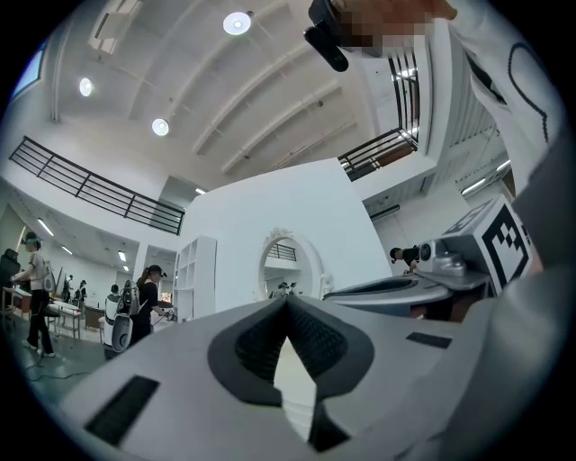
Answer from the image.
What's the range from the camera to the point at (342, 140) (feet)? about 15.1 ft
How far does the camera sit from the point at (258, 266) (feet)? about 3.5 ft
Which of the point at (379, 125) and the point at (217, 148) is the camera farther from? the point at (217, 148)
